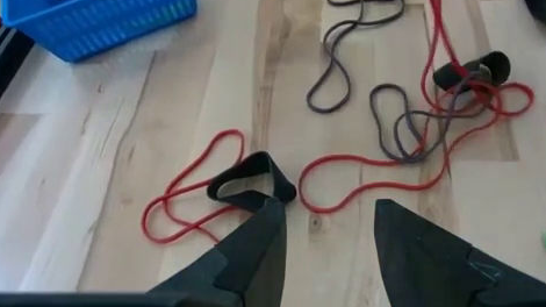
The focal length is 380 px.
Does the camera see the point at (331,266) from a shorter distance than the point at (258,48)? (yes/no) yes
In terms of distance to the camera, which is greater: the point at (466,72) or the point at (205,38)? the point at (205,38)
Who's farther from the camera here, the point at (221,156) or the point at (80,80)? the point at (80,80)
